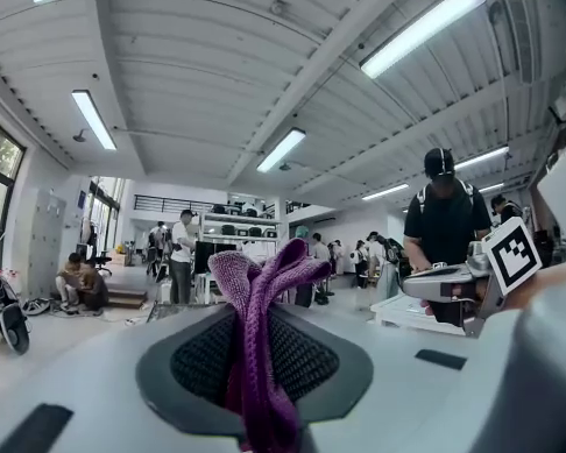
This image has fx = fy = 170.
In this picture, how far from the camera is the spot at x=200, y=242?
233 centimeters
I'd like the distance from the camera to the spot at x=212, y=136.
242 centimeters
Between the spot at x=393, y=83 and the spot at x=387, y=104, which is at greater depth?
the spot at x=387, y=104
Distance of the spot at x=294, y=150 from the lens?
304 centimeters
